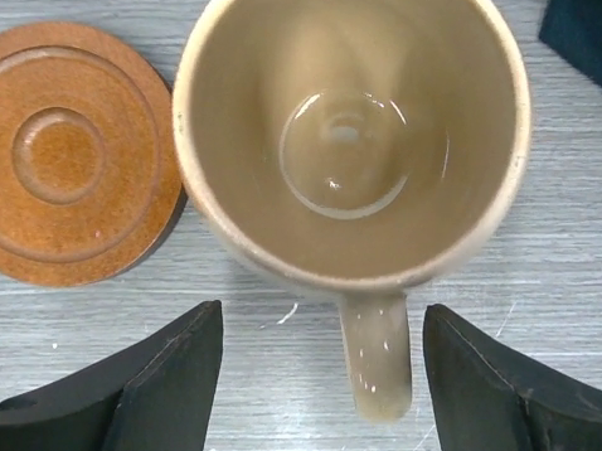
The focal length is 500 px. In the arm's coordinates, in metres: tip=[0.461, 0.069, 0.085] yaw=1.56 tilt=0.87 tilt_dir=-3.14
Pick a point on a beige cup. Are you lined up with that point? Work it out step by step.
Beige cup: at (353, 102)
Spot straight below the gripper: (326, 293)
Error right in the picture ≈ 0.011 m
Error up in the picture ≈ 0.076 m
Picture right, in the arm's axes = (cos(yaw), sin(yaw)) = (cos(1.56), sin(1.56)) = (0.011, 1.000)
Picture up, in the arm's axes = (-sin(yaw), cos(yaw)) = (-1.000, 0.011)
Move = error right × picture right + error up × picture up = 0.011 × (0.011, 1.000) + 0.076 × (-1.000, 0.011) = (-0.076, 0.012) m
Goal = tip + move = (0.461, 0.069) + (-0.076, 0.012) = (0.385, 0.081) m
Length of the move = √((-0.076)² + 0.012²) = 0.077 m
Lined up (within 0.02 m)? 0.077 ≥ 0.02, so no
